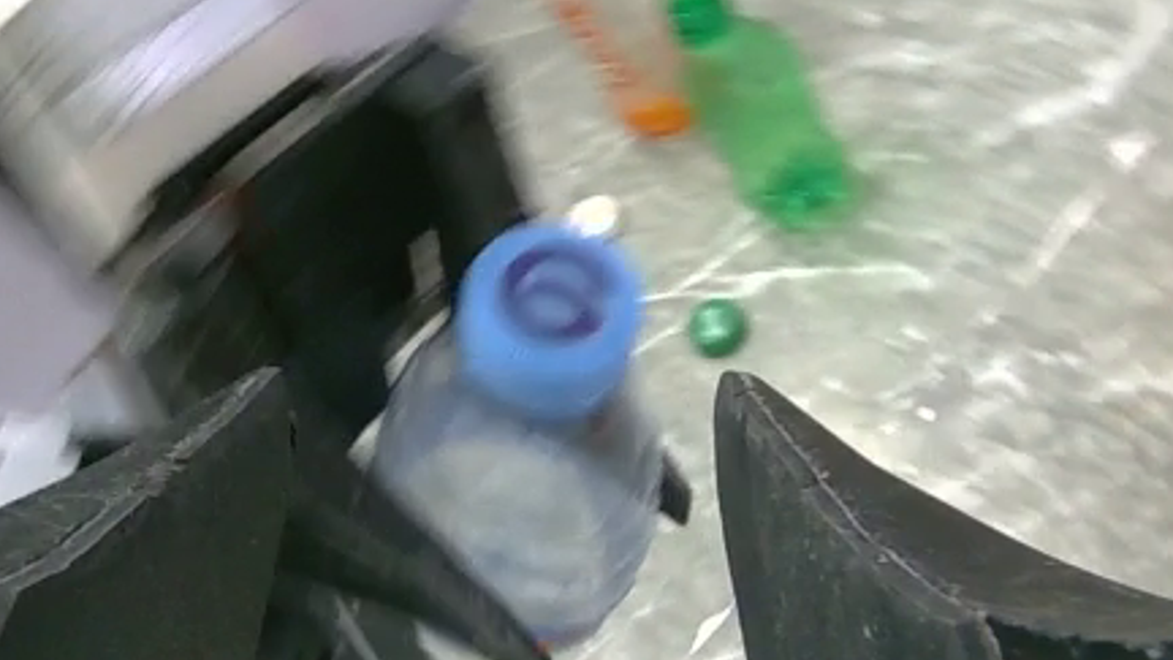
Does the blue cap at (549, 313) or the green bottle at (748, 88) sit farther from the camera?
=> the green bottle
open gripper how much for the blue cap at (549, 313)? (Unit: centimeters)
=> about 3.0 cm
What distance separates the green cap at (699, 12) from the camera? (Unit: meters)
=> about 0.480 m
